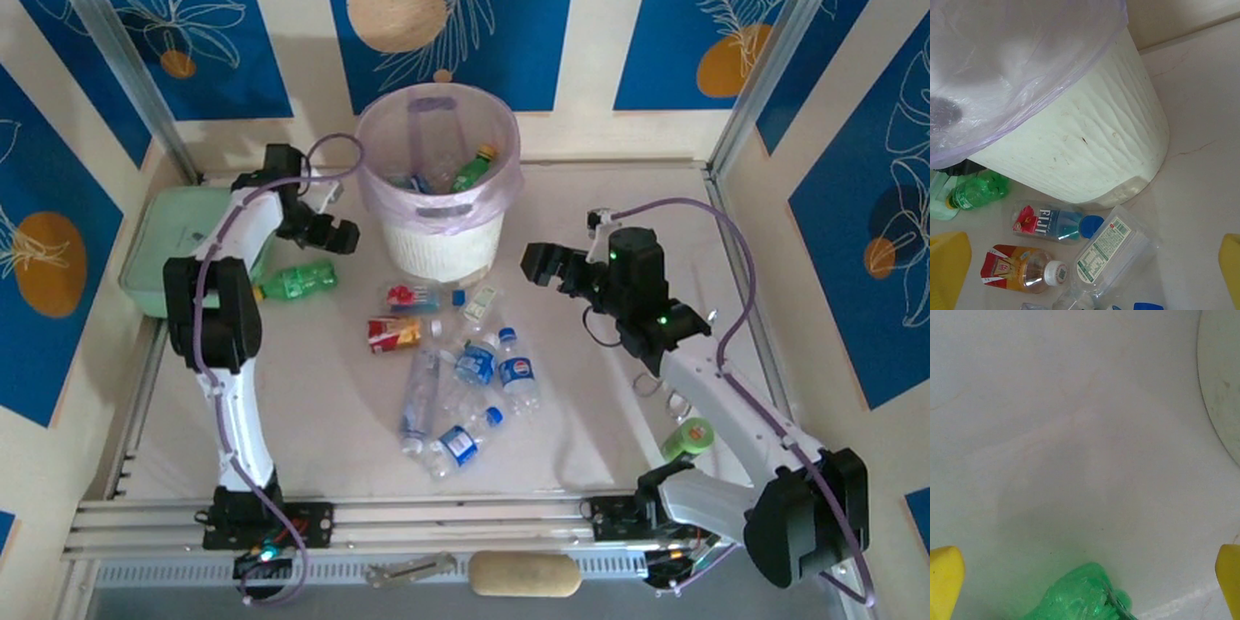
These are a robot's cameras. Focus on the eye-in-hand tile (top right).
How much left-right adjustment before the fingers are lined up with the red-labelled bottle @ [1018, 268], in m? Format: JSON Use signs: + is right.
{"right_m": -0.098}

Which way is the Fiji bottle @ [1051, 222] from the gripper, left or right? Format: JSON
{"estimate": "left"}

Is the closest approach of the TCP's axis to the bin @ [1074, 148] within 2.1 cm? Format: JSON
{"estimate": false}

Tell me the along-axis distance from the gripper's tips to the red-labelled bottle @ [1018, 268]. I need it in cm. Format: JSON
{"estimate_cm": 15.9}

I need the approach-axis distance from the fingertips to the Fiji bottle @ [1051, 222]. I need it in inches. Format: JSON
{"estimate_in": 7.7}

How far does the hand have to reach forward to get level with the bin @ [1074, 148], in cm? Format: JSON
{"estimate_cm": 14.3}

